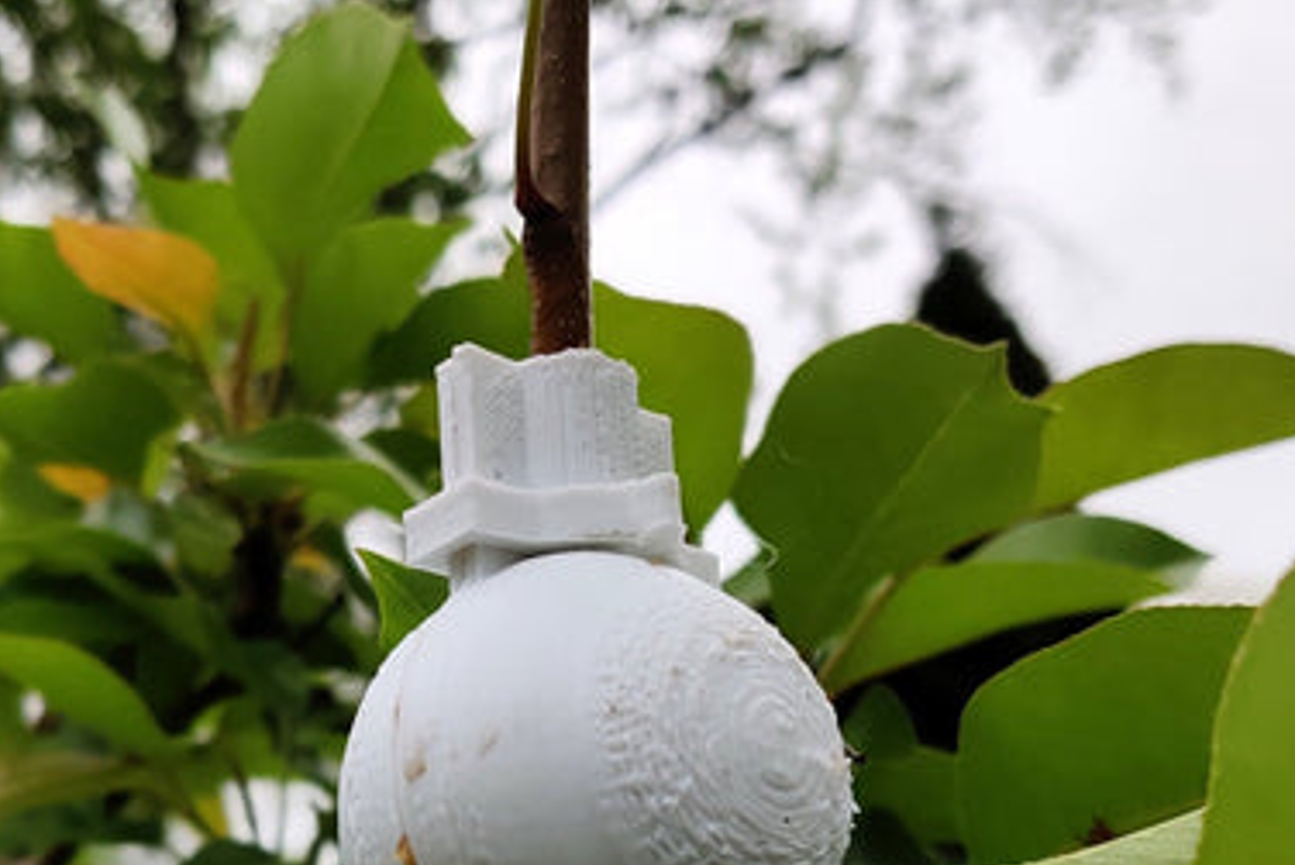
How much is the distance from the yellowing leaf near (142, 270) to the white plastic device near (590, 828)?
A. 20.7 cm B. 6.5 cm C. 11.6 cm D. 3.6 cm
A. 20.7 cm
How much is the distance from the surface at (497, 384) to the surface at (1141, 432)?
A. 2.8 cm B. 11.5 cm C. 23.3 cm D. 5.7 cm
B. 11.5 cm
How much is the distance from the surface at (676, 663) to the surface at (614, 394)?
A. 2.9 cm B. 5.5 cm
A. 2.9 cm
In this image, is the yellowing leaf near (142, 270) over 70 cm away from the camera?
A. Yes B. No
B. No
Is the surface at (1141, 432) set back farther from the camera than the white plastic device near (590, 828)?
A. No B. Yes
B. Yes
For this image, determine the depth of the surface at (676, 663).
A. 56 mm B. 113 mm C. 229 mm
C. 229 mm
